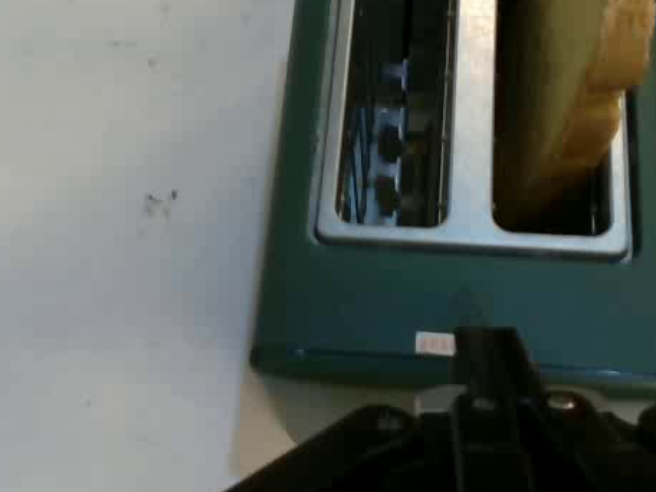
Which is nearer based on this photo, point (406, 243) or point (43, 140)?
point (406, 243)

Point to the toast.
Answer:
(577, 38)

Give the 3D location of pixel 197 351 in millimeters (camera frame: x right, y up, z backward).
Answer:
(-56, -45, -376)

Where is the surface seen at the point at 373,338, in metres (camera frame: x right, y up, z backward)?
(0.013, -0.026, -0.241)

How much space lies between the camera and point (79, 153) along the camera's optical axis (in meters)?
0.413

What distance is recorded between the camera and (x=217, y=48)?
42.5 centimetres

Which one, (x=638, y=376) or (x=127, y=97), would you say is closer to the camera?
(x=638, y=376)

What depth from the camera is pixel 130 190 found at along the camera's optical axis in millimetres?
404

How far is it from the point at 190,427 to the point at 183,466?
0.051 feet

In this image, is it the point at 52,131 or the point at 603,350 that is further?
the point at 52,131

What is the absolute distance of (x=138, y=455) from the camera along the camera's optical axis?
0.362 m

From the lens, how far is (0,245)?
39.9 centimetres

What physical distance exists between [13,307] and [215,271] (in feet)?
0.294

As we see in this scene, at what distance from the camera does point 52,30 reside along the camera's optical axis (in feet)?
1.427

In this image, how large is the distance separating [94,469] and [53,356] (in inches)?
2.07

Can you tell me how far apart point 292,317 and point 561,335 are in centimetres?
7.4

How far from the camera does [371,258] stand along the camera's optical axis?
0.817ft

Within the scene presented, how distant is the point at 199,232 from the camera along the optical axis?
1.297 ft
